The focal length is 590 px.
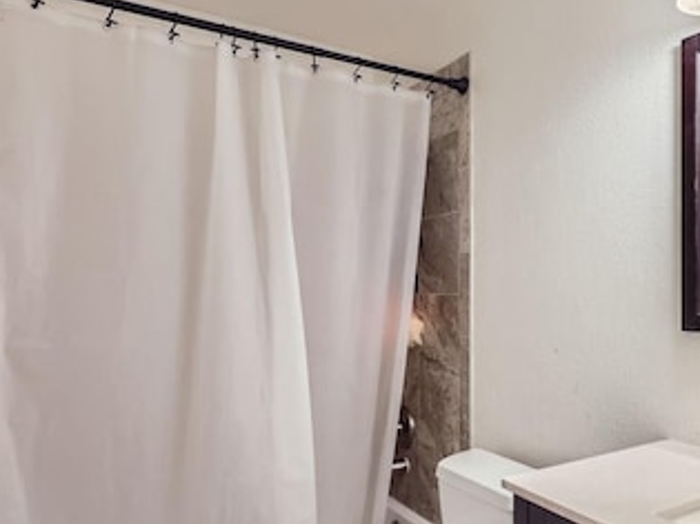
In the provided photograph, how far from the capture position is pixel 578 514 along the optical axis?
2.85 feet

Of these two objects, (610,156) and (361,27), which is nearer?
(610,156)

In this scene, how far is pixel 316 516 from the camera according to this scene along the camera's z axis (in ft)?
6.32

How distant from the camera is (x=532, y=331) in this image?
5.55 feet

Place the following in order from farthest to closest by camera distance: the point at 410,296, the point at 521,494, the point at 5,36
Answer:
1. the point at 410,296
2. the point at 5,36
3. the point at 521,494

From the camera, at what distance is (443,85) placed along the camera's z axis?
214cm

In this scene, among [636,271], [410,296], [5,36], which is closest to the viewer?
[636,271]

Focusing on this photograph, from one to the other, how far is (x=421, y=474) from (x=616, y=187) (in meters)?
1.36

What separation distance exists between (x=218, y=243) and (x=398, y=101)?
2.60ft

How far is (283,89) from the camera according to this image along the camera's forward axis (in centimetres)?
195

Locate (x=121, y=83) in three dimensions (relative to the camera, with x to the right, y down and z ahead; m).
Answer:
(-0.58, -0.48, 1.80)

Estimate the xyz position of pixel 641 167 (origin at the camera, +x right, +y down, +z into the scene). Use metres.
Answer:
(0.72, -0.23, 1.33)

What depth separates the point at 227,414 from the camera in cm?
180

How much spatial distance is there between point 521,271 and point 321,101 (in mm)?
856

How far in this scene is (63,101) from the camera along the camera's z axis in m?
1.74

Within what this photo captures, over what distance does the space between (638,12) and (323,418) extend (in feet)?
5.01

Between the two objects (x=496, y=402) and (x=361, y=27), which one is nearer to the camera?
(x=496, y=402)

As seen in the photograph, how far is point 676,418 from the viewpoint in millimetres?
1206

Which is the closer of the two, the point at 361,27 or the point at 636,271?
the point at 636,271

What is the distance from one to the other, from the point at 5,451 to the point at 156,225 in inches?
26.1

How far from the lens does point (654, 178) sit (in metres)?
1.29

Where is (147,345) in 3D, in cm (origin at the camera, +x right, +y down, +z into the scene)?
(-53, 24, 180)

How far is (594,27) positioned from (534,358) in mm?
946
